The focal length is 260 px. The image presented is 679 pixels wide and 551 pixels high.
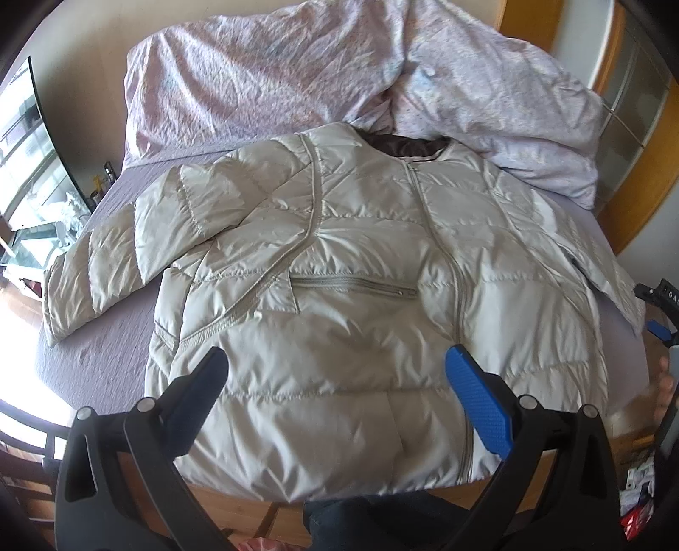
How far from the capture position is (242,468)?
0.440 ft

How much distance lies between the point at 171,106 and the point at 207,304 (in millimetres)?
456

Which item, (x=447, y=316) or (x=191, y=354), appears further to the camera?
(x=447, y=316)

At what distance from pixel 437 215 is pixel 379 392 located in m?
0.252

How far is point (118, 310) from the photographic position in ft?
0.805

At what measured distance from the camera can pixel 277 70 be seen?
0.338m

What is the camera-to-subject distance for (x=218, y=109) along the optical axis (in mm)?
379

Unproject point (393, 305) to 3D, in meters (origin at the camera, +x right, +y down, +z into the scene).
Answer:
(0.050, 0.027, 0.232)

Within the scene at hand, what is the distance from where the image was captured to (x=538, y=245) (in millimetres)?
309

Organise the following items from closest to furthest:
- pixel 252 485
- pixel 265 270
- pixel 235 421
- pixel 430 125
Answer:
pixel 252 485 → pixel 235 421 → pixel 265 270 → pixel 430 125

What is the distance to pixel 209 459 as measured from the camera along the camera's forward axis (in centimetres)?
13.9

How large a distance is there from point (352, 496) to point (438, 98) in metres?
0.576

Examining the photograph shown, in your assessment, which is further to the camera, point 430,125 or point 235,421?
point 430,125

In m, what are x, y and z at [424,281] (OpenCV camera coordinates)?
(0.086, 0.006, 0.250)

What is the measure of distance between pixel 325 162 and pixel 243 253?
0.202 m

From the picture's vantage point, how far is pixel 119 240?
27.1 cm

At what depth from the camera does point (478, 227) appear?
315 mm

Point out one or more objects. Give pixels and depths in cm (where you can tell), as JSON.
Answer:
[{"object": "bunched-up blanket", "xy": [297, 72], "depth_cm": 34.7}, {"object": "jacket", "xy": [361, 263], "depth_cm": 23.4}, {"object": "bed", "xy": [106, 360]}]
